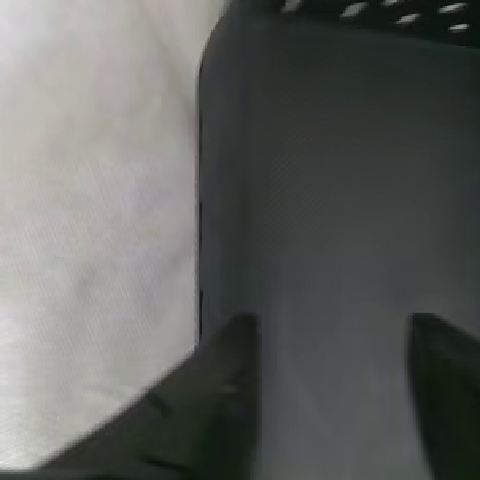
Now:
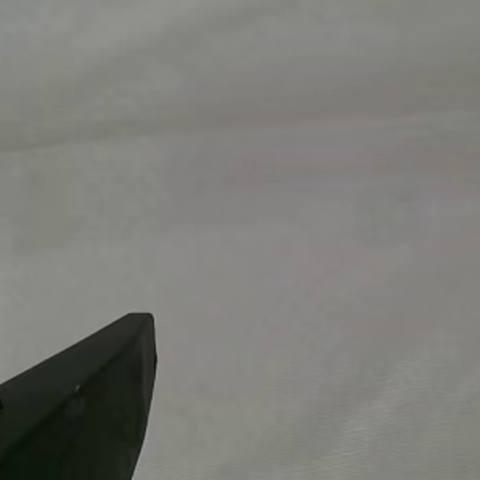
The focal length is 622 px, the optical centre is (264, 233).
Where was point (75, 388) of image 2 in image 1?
on the gripper
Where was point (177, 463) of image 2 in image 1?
out of view
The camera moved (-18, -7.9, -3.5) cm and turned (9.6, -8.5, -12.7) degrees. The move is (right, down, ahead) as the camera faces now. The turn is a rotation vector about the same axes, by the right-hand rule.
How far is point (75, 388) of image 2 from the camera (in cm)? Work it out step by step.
In image 1: it moves with the camera, so can't triangulate
Depth ≈ 7.3 cm
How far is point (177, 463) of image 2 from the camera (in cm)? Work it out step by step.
In image 1: out of view, so can't triangulate
Depth ≈ 22.5 cm
